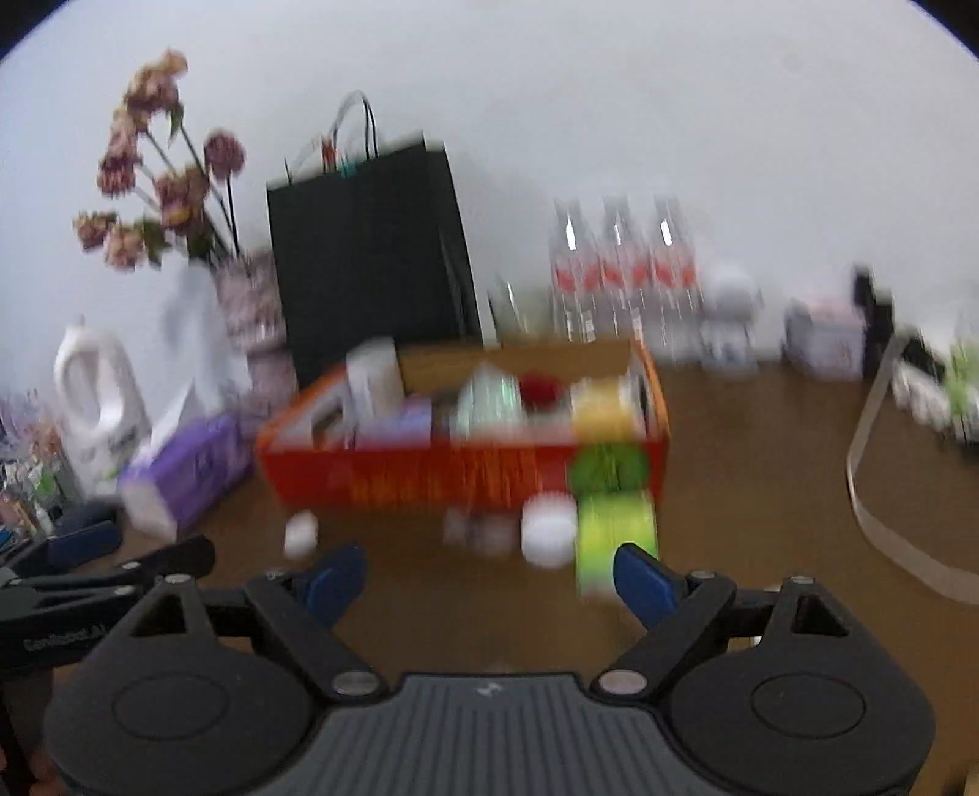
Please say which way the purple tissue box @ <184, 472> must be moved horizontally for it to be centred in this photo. right
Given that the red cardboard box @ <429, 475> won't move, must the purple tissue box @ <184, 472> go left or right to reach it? right
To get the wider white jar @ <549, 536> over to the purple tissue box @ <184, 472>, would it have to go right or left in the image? left
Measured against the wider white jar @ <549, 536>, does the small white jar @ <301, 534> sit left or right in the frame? left
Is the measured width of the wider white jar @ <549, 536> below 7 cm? yep
